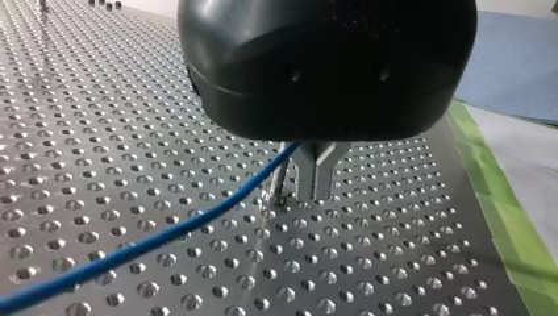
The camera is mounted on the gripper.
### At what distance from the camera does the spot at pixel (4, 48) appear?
389 mm

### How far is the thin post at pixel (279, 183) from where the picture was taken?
257 mm

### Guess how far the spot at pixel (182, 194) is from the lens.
245 mm

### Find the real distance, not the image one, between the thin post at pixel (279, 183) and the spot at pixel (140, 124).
131 mm

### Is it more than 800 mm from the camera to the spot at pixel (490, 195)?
No

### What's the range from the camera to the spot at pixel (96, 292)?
170 mm

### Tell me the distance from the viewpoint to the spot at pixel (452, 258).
249 mm

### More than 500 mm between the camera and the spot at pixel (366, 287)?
No

